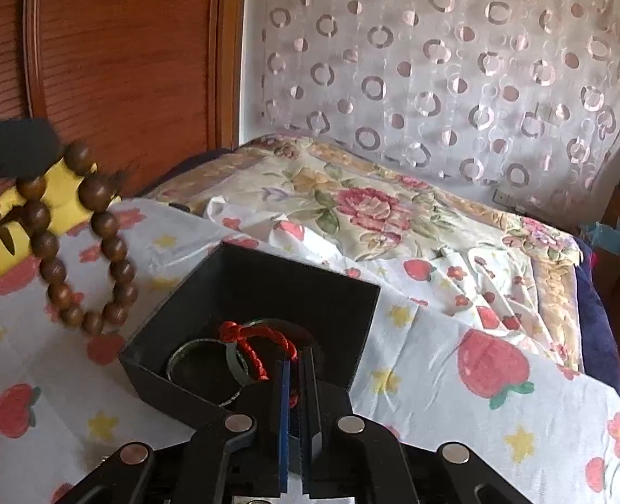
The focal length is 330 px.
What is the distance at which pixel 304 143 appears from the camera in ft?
4.25

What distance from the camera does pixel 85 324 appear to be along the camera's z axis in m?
0.12

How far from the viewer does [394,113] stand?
5.820 feet

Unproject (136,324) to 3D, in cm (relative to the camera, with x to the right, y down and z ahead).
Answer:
(-14.4, 5.9, 24.6)

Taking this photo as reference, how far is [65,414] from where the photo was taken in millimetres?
168

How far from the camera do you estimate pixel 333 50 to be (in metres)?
1.70

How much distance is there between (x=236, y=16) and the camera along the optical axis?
1.68 metres

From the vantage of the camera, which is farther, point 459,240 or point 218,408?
point 459,240

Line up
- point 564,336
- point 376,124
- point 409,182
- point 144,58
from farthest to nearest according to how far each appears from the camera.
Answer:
point 376,124
point 409,182
point 144,58
point 564,336

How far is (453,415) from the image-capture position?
0.676ft

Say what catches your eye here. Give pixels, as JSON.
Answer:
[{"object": "red cord bracelet", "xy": [256, 344]}, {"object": "thin ring-shaped bangle", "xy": [188, 360]}, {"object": "black box", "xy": [350, 338]}, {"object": "green bangle", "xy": [237, 363]}]

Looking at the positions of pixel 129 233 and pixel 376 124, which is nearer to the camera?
pixel 129 233

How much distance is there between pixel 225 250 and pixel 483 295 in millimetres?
682

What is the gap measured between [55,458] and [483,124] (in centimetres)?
202.3

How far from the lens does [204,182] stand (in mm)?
961

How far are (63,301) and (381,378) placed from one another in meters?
0.21

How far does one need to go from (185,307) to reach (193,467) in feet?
0.57

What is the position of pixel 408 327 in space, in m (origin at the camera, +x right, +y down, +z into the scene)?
(0.086, 0.064, 0.274)
